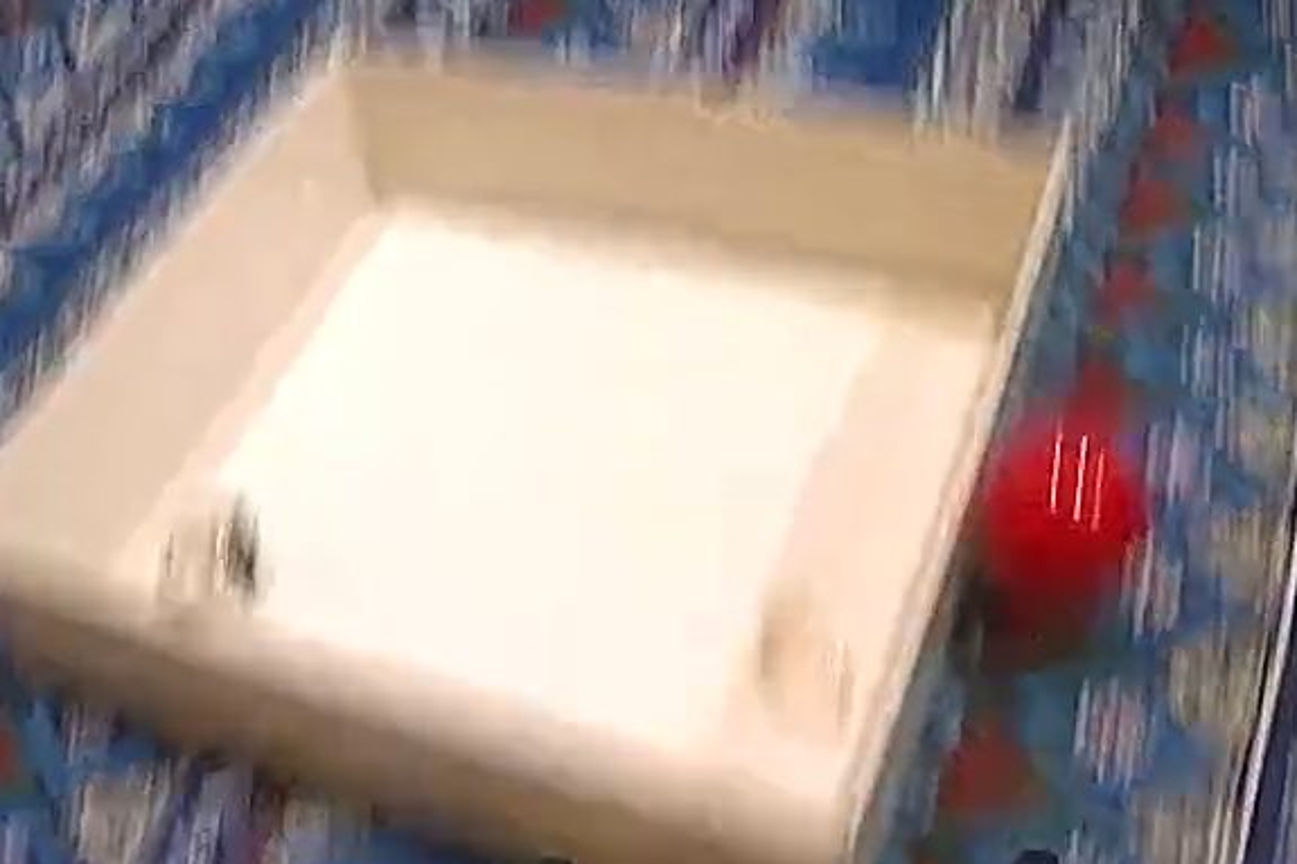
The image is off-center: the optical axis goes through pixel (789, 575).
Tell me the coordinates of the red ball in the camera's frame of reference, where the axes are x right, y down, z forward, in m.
0.053, -0.013, 0.256
